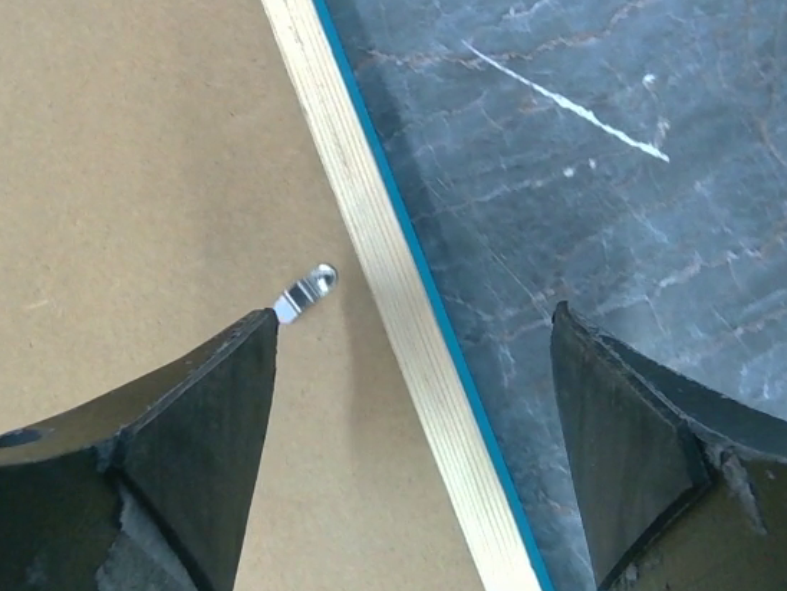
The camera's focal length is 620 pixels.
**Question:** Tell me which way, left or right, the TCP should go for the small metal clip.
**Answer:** left

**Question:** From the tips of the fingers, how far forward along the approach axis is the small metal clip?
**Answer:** about 3.1 centimeters

